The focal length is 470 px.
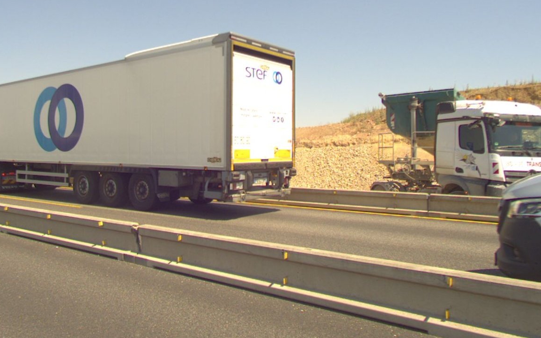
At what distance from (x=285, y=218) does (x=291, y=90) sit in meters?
2.71

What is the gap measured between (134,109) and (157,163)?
1562mm

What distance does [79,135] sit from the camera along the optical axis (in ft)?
42.0

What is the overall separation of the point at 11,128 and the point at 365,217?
11.9 m

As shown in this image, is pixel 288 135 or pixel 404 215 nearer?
pixel 288 135

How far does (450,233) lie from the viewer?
345 inches

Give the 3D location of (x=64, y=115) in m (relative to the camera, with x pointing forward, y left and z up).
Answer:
(13.21, 6.13, 1.53)

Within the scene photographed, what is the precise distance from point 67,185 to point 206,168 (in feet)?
25.2

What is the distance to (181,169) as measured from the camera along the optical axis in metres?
10.7

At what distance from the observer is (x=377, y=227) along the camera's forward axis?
373 inches

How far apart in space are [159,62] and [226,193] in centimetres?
345

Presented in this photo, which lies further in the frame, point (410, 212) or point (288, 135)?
point (410, 212)

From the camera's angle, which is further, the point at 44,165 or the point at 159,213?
the point at 44,165

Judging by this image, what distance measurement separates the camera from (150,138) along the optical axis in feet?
36.3

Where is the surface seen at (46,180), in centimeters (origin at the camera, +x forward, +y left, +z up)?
(1502, 757, -38)

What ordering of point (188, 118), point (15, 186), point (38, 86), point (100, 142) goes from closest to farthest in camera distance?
point (188, 118) → point (100, 142) → point (38, 86) → point (15, 186)

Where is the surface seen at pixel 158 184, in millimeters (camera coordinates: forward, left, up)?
(11106, 2720, -372)

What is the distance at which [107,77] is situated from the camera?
1193 centimetres

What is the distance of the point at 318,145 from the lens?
1113 centimetres

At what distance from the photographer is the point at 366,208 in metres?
11.8

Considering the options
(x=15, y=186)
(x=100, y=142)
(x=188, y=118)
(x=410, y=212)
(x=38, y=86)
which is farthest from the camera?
(x=15, y=186)

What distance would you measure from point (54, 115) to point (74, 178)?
6.95ft

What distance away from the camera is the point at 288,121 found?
9.99 m
